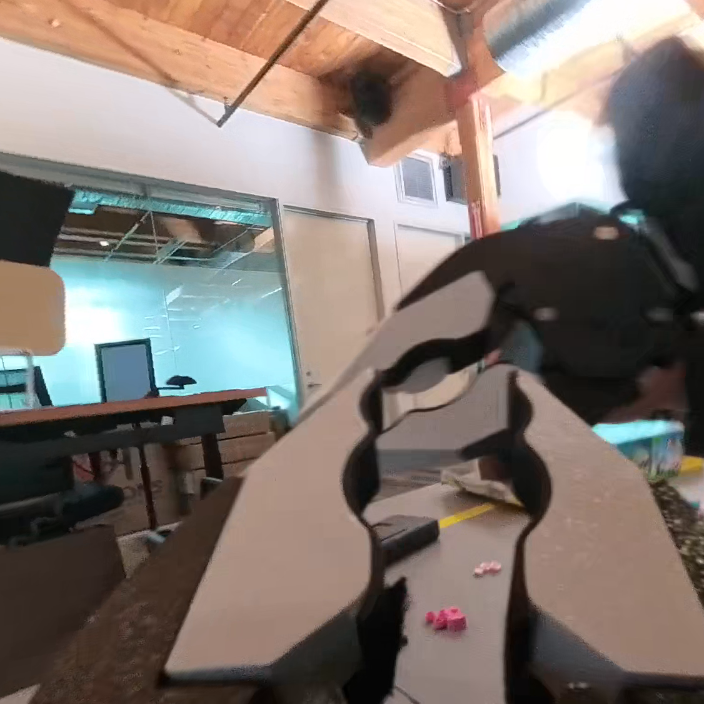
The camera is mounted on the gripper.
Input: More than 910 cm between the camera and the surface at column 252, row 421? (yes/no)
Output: No
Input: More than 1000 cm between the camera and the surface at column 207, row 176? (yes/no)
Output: No
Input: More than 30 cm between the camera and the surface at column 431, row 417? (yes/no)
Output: No
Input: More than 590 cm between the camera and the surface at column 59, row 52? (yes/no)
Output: No
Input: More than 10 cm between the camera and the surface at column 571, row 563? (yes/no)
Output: No
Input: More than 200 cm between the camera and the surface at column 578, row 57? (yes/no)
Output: Yes
